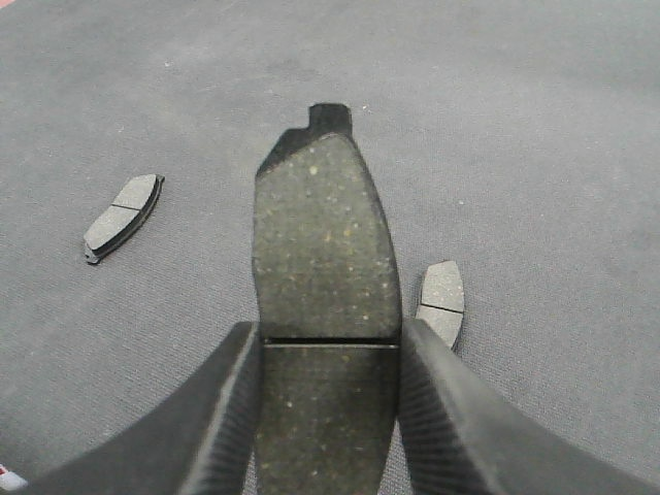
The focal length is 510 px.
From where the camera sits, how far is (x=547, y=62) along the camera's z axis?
2.088 feet

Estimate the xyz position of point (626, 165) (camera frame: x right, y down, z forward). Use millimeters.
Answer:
(289, -64, 504)

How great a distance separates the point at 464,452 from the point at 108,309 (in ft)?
1.338

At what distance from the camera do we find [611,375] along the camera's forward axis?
1.190ft

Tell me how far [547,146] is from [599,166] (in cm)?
5.3

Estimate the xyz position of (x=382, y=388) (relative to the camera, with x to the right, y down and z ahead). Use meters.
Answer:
(0.012, 0.038, 0.122)

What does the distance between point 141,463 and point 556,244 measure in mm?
435

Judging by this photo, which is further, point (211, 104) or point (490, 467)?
point (211, 104)

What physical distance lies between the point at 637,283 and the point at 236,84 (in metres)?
0.480

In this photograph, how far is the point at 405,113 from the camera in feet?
1.901

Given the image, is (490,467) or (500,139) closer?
(490,467)

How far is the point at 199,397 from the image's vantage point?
8.7cm

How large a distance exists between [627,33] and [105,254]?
684 mm

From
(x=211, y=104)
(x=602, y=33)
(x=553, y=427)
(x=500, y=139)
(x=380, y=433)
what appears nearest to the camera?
(x=380, y=433)

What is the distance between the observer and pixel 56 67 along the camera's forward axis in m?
0.683

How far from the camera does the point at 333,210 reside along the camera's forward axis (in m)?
0.121

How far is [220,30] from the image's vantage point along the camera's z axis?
0.731 meters

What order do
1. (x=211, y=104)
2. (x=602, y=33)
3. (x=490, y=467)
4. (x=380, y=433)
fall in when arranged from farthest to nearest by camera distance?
(x=602, y=33)
(x=211, y=104)
(x=380, y=433)
(x=490, y=467)

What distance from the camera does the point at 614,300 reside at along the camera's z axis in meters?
0.403

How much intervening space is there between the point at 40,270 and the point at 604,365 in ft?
1.516

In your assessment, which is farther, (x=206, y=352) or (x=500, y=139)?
(x=500, y=139)

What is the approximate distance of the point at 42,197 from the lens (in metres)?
0.518

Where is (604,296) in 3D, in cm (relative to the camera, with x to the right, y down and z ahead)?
(21.5, 5.2, 40.6)
